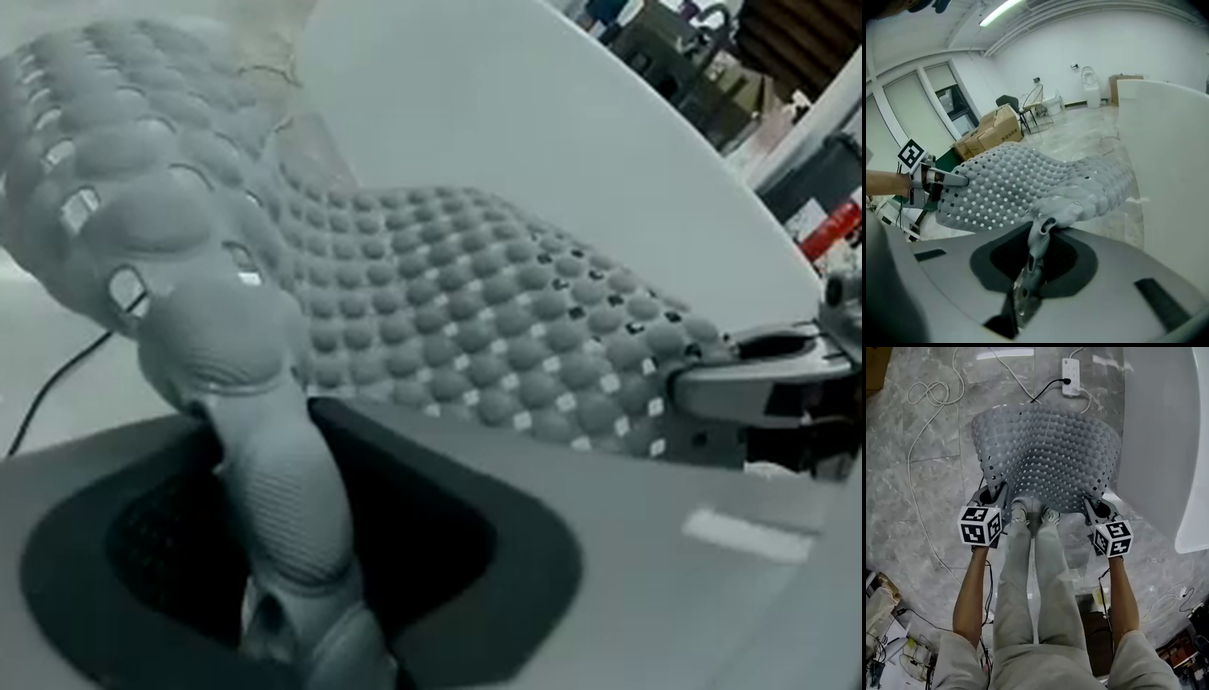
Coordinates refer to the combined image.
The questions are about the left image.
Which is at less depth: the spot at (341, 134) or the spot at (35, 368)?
The spot at (35, 368)
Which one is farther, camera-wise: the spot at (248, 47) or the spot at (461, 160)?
The spot at (248, 47)
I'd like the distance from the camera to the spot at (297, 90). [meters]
1.031 meters
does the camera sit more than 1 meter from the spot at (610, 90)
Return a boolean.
False
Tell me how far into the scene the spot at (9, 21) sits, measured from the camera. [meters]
0.465 meters
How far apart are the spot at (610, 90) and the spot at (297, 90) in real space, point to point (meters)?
0.864 meters
